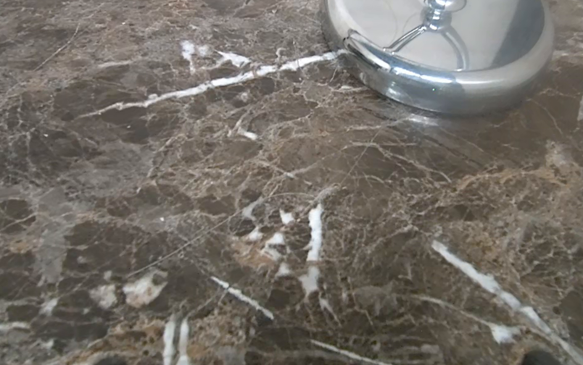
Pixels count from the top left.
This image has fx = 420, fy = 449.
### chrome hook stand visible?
Yes

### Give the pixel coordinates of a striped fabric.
Striped fabric not found

